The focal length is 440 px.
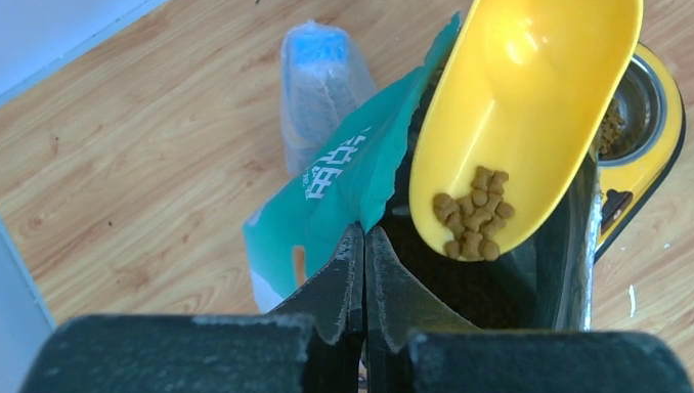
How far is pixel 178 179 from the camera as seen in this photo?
1.720 feet

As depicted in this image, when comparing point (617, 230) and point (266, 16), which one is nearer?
point (617, 230)

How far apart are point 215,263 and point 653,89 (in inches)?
20.07

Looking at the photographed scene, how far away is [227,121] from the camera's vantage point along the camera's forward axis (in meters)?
0.525

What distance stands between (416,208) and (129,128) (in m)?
0.477

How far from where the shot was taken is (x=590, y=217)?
0.546 ft

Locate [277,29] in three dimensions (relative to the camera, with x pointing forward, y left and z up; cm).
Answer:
(53.0, 8.3, 20.2)

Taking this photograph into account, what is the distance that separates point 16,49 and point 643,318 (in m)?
0.770

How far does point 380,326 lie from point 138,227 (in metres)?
0.514

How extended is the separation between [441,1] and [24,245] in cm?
57.0

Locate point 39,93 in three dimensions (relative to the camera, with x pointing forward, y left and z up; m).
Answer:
(0.552, 0.376, 0.127)

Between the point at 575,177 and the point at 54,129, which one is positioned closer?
the point at 575,177

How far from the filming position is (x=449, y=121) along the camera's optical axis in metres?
0.162

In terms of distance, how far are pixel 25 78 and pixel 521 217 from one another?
0.625m

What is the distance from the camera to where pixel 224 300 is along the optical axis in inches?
19.92

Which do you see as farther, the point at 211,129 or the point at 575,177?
the point at 211,129

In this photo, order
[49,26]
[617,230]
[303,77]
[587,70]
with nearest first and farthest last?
[587,70]
[303,77]
[617,230]
[49,26]

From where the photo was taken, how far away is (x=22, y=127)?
0.550m

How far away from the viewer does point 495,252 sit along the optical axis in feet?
0.538

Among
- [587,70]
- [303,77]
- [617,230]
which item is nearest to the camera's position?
[587,70]

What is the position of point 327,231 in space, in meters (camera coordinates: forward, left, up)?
(0.159, 0.007, -0.012)

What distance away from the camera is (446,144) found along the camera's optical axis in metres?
0.164

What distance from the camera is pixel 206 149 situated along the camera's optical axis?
0.524 meters
